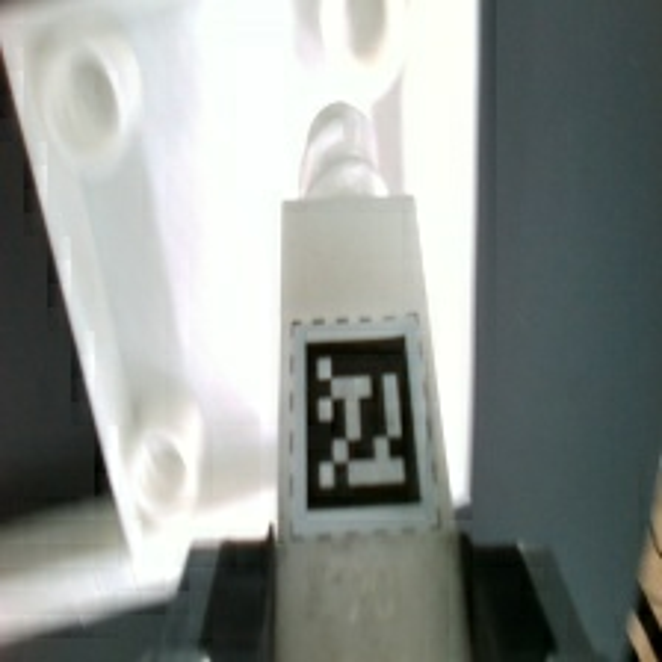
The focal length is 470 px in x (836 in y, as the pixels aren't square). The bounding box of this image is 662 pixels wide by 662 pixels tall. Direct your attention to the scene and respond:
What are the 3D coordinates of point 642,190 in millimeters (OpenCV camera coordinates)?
(168, -42, 256)

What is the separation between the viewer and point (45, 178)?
211 mm

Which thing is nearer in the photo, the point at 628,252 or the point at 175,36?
the point at 175,36

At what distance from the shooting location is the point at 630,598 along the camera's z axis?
349 mm

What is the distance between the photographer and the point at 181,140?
220 mm

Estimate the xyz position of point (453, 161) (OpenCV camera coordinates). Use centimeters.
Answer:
(5.5, -4.4, 21.9)

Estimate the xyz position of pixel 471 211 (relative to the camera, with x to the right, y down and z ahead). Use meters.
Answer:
(0.065, -0.031, 0.223)

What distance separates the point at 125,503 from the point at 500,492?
8.91 inches

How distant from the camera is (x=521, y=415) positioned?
290 mm

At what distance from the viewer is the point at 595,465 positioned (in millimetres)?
307

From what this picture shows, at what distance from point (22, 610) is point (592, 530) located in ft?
1.180

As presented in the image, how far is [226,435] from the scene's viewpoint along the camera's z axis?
266mm

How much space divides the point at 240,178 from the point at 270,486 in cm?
9.5

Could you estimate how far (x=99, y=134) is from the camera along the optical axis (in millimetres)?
213

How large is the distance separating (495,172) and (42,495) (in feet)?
0.891

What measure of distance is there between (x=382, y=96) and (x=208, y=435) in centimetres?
14.2

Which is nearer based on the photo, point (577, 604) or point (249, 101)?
point (249, 101)

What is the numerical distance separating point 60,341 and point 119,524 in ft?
0.217

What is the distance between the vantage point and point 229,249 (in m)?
0.237

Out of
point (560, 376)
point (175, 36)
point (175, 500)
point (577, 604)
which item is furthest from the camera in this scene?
point (577, 604)

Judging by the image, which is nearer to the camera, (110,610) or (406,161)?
(406,161)

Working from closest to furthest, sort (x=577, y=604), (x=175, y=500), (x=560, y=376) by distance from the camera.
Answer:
(x=175, y=500) → (x=560, y=376) → (x=577, y=604)

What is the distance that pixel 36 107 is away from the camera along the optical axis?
0.659 ft
